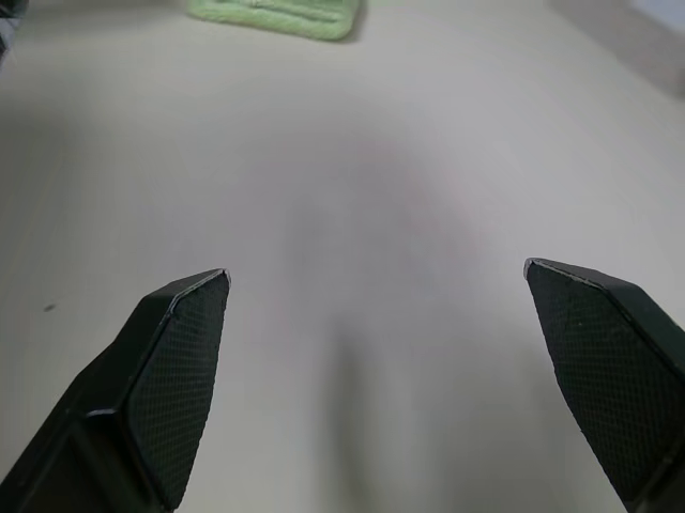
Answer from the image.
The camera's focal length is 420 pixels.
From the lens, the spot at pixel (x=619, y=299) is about 0.071 m away.
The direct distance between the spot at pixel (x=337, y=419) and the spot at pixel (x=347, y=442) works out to 0.009 m.
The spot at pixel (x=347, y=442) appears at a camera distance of 0.150 m.
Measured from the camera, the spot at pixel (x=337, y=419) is 0.154 m away.
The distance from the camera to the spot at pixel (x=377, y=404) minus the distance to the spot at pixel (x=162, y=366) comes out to 0.094 m.
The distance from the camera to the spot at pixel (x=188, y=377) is 0.075 m.
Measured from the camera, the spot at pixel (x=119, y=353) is 0.063 m away.
